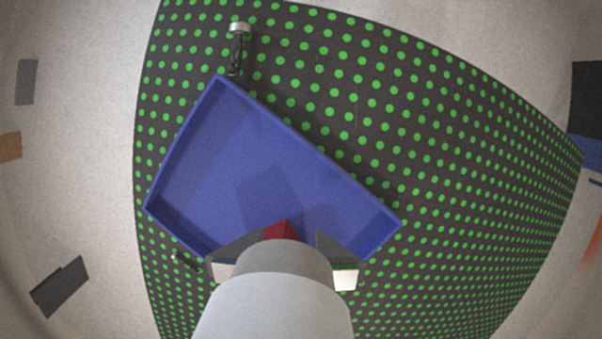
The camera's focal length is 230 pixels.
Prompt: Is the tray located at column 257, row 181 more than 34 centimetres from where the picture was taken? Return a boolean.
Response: False

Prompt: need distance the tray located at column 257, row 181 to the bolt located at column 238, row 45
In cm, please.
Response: 13.4 centimetres

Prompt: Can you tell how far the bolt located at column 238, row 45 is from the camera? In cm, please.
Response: 18.5 centimetres

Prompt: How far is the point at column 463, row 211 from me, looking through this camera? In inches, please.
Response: 9.3 inches

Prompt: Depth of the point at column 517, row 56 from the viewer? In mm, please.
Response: 888 millimetres

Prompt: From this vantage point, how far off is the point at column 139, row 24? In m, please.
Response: 0.933 metres

